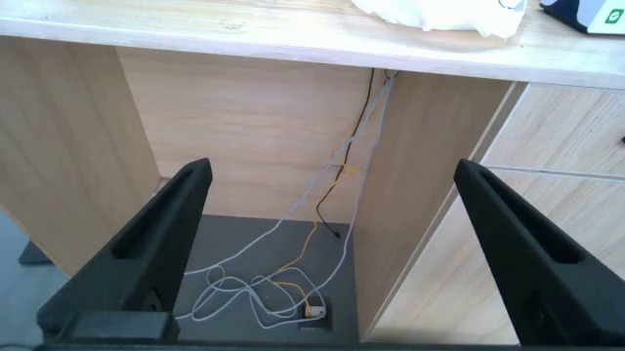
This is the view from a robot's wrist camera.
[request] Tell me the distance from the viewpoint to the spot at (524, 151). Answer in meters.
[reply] Estimated at 0.401 meters.
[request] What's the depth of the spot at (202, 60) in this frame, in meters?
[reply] Somewhere near 0.872 meters.
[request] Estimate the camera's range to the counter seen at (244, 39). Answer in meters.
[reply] 0.315 meters, roughly.
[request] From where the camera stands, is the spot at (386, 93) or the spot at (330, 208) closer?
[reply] The spot at (386, 93), I think.
